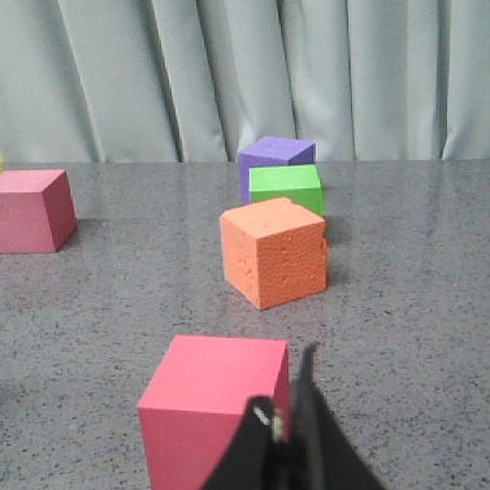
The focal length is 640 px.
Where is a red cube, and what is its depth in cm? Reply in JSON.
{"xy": [27, 213], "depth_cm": 57.3}
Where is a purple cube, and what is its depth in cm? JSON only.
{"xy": [270, 151], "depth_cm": 63.9}
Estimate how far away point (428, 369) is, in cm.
40.6
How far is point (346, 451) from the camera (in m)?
0.09
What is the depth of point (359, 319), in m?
0.46
